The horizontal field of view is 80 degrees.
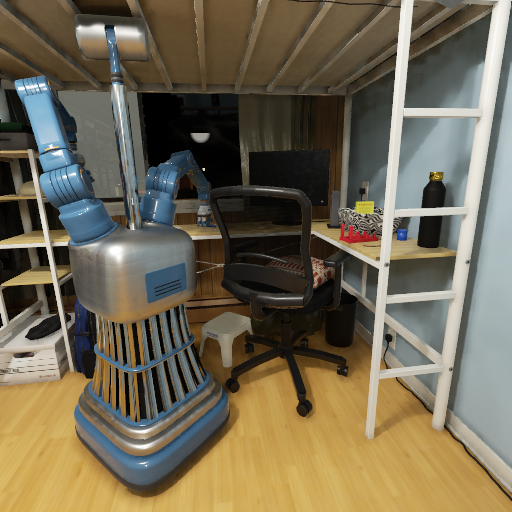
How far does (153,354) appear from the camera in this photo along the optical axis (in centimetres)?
108.2

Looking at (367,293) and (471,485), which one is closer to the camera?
(471,485)

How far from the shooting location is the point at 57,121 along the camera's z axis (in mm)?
946

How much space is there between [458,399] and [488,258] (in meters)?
0.595

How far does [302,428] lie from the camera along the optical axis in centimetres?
128.8

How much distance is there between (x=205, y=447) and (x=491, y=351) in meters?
1.114

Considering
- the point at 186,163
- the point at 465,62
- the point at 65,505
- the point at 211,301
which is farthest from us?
the point at 211,301

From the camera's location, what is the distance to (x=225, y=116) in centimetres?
1378.7

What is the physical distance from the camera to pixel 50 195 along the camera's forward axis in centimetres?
89.2

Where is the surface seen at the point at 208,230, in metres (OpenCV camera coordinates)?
(-0.268, -0.144, 1.730)

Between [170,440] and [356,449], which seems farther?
[356,449]

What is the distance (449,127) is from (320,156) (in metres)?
0.691

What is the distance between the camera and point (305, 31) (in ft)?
3.557

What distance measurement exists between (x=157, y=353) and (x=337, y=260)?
0.786 metres

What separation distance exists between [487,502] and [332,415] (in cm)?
55.5

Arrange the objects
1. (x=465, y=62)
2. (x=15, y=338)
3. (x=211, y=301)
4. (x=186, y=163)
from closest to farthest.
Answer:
(x=465, y=62) → (x=186, y=163) → (x=15, y=338) → (x=211, y=301)

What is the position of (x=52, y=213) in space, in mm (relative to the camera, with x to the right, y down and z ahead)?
(-1247, -260, 1879)

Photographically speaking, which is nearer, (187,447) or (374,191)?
(187,447)

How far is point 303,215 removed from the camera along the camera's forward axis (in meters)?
1.112

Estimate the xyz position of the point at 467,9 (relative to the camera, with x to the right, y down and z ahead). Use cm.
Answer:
(69.7, -81.3, 101.1)

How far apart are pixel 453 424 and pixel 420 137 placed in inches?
48.33

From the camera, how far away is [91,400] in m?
1.163

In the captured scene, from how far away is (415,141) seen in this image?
4.618 feet
